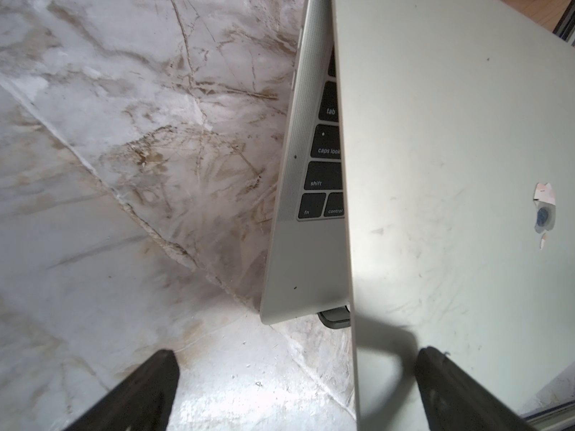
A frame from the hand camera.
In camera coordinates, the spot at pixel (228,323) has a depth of 19 cm.
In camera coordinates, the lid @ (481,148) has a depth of 11 cm.
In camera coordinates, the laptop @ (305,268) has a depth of 18 cm.
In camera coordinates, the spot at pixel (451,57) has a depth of 11 cm.
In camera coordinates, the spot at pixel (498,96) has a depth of 12 cm.
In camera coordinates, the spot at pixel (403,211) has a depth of 9 cm.
